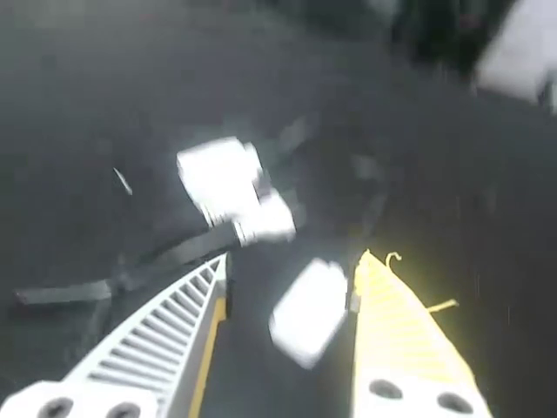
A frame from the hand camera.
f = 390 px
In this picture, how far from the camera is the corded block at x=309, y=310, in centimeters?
around 24.3 cm
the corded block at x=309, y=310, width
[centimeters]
around 3.8 cm
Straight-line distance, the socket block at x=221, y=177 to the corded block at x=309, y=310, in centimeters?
around 11.6 cm
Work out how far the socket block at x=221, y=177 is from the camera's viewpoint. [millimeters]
around 294 mm
